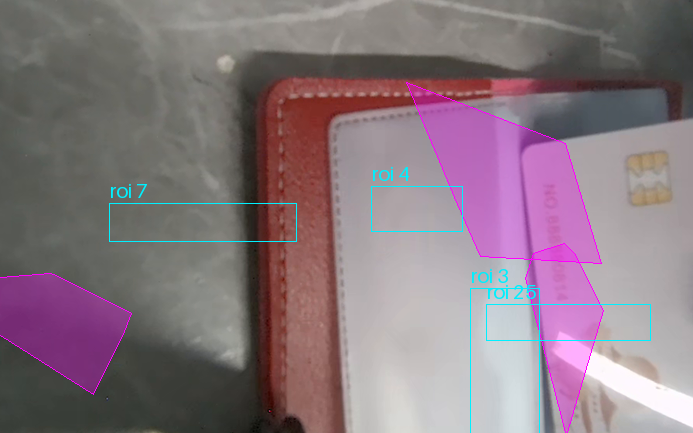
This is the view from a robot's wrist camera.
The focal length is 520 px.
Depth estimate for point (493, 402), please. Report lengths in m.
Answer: approx. 0.136 metres
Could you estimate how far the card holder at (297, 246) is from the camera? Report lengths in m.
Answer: approx. 0.095 metres
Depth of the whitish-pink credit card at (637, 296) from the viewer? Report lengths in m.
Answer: approx. 0.135 metres
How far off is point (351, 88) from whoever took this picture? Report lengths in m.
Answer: approx. 0.097 metres
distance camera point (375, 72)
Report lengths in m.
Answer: approx. 0.104 metres
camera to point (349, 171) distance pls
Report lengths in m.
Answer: approx. 0.100 metres
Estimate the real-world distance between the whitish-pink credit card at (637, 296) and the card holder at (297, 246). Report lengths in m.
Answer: approx. 0.089 metres
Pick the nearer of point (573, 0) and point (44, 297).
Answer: point (44, 297)
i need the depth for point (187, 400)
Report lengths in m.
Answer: approx. 0.089 metres
